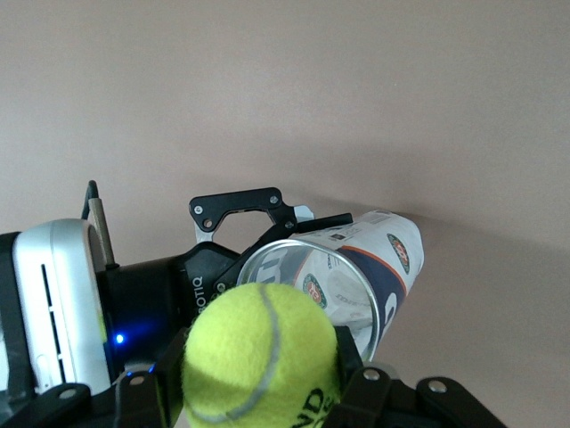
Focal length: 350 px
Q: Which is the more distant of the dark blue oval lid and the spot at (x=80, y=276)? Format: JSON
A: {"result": null}
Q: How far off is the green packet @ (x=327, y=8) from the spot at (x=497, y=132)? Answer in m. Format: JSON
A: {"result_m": null}
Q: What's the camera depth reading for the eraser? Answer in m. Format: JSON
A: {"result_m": null}
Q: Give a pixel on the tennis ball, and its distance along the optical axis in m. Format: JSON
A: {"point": [259, 356], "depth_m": 0.114}
